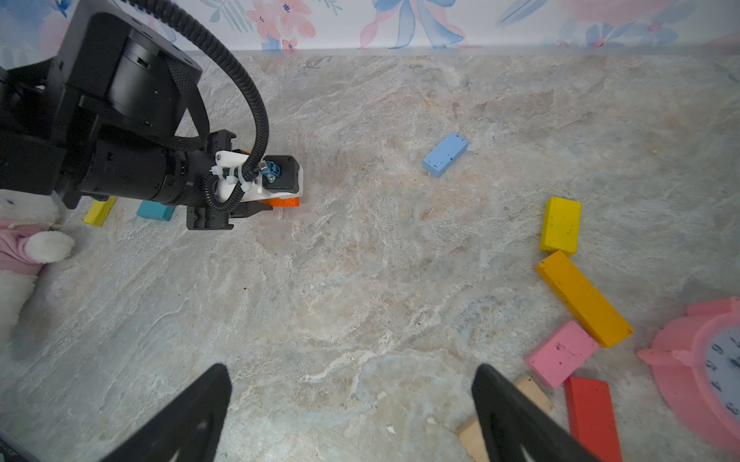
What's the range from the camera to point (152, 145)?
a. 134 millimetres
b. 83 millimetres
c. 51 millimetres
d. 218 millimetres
d. 218 millimetres
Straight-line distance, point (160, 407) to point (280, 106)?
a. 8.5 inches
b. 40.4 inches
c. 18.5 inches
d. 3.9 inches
c. 18.5 inches
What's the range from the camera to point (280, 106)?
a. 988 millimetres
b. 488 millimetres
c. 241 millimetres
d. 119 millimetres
b. 488 millimetres
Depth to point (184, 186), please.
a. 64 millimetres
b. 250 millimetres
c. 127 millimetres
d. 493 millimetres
b. 250 millimetres
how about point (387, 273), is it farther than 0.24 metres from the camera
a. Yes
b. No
a. Yes
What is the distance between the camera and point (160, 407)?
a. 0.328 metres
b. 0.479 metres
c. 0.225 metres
a. 0.328 metres
